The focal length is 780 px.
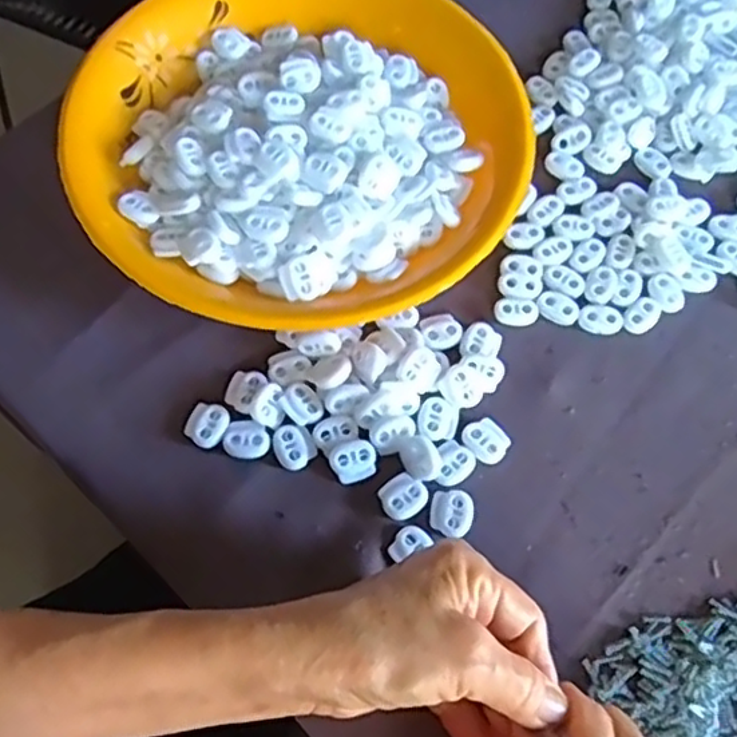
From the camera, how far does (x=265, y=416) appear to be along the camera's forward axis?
1.227 ft

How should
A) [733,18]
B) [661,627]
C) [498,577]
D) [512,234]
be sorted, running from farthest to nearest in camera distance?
1. [733,18]
2. [512,234]
3. [661,627]
4. [498,577]

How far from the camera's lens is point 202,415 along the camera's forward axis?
1.228 ft

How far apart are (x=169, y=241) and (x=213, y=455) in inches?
4.34

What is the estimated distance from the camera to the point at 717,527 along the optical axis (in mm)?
375

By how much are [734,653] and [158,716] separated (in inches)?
9.65

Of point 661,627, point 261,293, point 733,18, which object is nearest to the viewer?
point 661,627

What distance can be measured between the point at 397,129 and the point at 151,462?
0.718 ft

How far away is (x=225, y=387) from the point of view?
38.3 cm

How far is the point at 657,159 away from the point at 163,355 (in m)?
0.301

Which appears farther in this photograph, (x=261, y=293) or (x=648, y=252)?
(x=648, y=252)

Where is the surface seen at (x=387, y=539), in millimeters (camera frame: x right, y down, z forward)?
(8, 79, 356)

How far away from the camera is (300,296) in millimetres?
377

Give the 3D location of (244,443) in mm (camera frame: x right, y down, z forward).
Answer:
(-60, 36, 370)

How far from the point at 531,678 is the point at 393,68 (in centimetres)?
33.4

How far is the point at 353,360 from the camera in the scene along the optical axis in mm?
392

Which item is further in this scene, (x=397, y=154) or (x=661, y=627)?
(x=397, y=154)

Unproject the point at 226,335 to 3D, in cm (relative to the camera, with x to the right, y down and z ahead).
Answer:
(-7.3, -1.7, 39.3)

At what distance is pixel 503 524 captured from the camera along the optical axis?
36.5 centimetres

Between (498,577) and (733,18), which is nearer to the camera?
(498,577)

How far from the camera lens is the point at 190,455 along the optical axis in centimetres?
37.0

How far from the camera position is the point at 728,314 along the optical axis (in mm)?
422

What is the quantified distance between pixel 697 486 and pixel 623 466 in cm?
3.6
